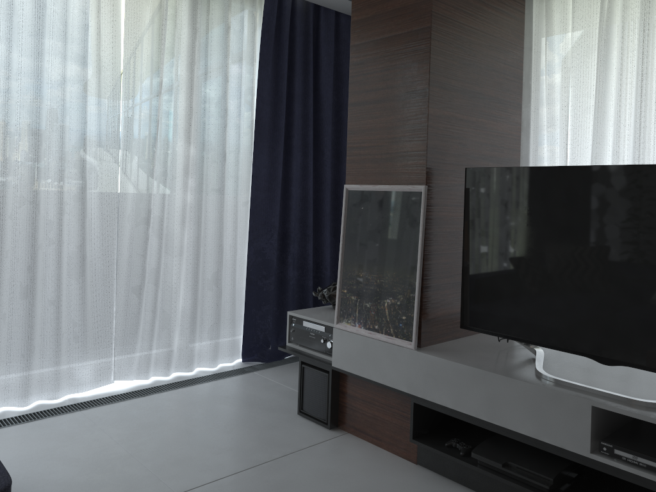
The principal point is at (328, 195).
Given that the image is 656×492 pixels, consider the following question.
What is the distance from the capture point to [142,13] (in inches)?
130

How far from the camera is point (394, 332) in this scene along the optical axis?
8.21 feet

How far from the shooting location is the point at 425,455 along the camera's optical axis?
241 cm

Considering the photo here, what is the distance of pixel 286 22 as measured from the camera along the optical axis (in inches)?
156

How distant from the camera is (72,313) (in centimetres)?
310

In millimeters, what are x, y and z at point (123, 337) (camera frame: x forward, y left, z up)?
(3287, 1189, -827)

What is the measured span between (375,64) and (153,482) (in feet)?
6.64

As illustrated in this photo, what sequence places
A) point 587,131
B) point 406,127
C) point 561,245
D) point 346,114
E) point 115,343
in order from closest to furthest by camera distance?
point 561,245 → point 406,127 → point 115,343 → point 587,131 → point 346,114

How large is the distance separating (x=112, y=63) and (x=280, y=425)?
2.16m

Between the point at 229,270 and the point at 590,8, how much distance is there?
280 centimetres

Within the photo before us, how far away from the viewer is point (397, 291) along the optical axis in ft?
8.22

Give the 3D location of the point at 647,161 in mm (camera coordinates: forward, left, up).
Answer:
(3190, -1804, 194)

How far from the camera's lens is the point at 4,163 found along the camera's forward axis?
284cm

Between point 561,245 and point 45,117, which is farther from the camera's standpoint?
point 45,117

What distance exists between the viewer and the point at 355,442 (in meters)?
2.65

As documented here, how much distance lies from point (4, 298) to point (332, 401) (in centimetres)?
173

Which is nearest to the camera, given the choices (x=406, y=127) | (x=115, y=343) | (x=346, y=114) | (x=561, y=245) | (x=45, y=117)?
(x=561, y=245)

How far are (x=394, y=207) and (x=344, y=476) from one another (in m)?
1.15

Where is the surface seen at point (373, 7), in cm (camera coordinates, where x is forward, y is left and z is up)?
(270, -22, 90)

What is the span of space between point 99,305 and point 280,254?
1308 mm

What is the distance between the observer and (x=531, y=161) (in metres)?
3.65

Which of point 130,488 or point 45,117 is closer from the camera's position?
point 130,488

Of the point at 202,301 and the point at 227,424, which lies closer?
the point at 227,424
